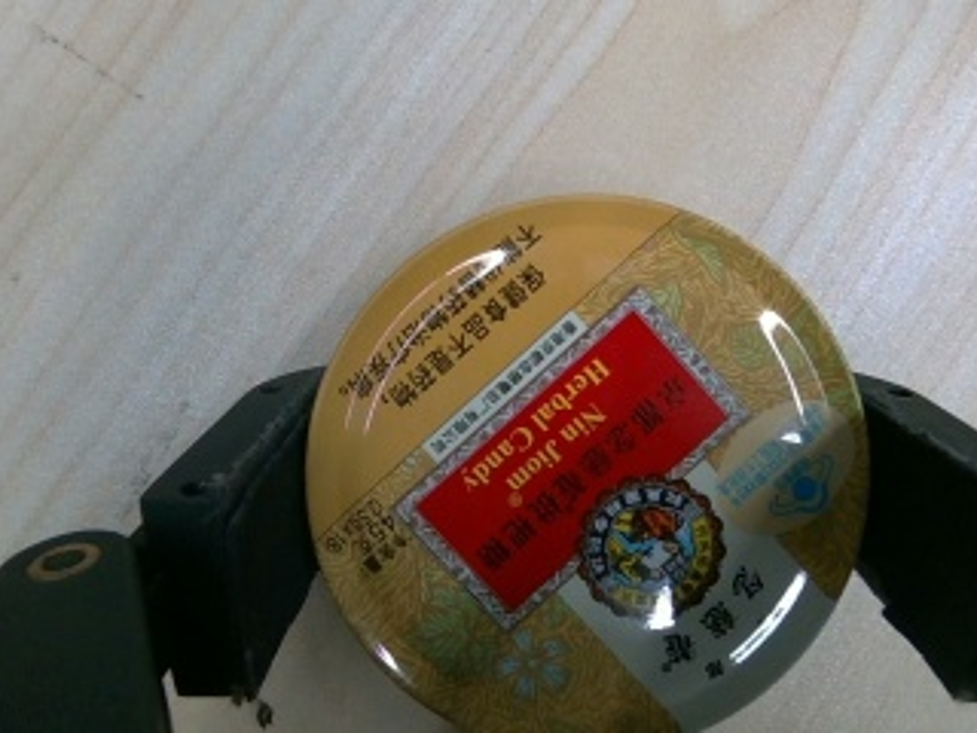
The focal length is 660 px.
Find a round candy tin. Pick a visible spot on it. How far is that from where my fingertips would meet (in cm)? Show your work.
Where the fingertips would meet: pixel (576, 404), depth ≈ 11.2 cm
Round candy tin: pixel (590, 435), depth ≈ 7.1 cm
Forward = object depth - fingertip depth = 7.1 - 11.2 = -4.1 cm
Right of the fingertips ≈ -0.2 cm
Down from the fingertips ≈ 0.1 cm
Straight-line distance = sqrt(forward^2 + right^2 + down^2) = sqrt((-4.1)^2 + (-0.2)^2 + 0.1^2) = 4.1 cm
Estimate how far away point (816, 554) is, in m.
0.07
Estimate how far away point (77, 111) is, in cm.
10.1
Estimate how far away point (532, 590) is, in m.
0.07
